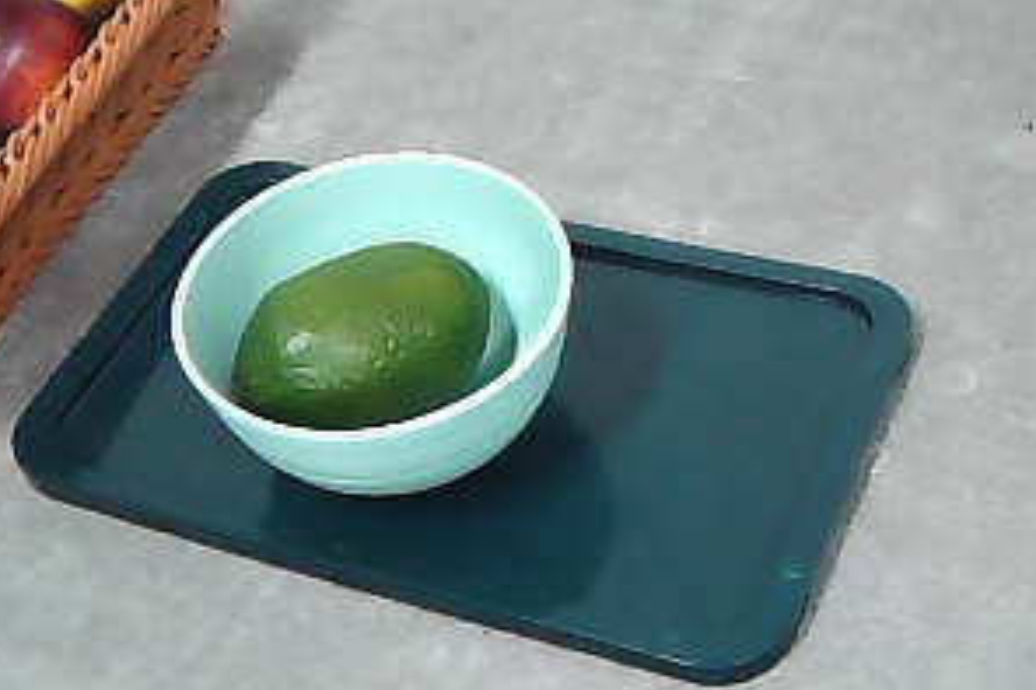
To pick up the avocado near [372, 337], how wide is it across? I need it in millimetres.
Approx. 72 millimetres
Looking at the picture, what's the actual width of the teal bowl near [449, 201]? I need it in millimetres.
Approx. 116 millimetres
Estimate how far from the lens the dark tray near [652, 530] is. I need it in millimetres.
Approx. 478 millimetres
